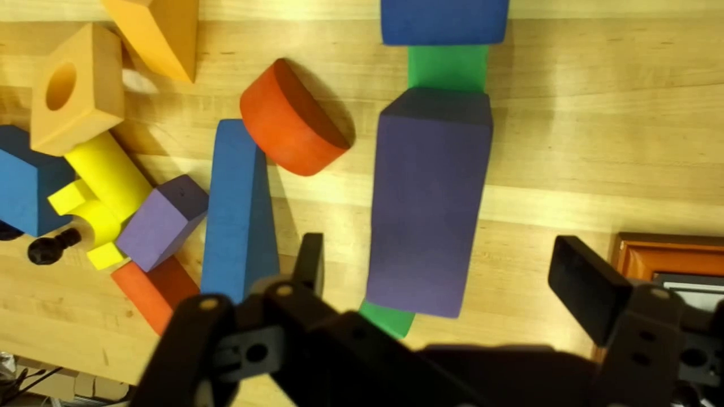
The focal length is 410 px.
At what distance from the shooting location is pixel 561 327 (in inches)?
12.30

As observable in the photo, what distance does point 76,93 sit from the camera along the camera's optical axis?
28.9cm

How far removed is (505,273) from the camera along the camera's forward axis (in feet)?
1.009

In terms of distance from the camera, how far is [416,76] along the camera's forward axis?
19.8cm

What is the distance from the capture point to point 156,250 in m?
0.339

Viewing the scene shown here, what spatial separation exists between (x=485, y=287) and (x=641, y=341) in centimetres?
23.3

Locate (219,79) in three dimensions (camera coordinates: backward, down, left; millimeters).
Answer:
(-309, -92, 107)

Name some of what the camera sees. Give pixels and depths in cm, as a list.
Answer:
- purple block (427, 210): 14.0 cm
- blue block (444, 22): 11.9 cm
- blue wedge (241, 210): 30.6 cm
- chessboard (678, 256): 25.8 cm
- red half-round block (294, 122): 26.3 cm

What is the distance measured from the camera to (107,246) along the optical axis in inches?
13.89

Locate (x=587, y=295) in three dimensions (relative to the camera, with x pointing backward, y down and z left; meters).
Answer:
(-0.135, 0.030, -0.073)

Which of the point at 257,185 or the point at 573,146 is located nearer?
the point at 573,146

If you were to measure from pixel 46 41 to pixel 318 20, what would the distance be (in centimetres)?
23.5

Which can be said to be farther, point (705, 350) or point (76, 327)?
point (76, 327)

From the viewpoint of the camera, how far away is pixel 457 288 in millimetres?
149

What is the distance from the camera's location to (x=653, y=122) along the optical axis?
247mm

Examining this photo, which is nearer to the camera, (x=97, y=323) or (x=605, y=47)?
(x=605, y=47)

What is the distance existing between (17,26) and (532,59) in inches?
15.68

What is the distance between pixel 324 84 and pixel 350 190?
0.079 metres
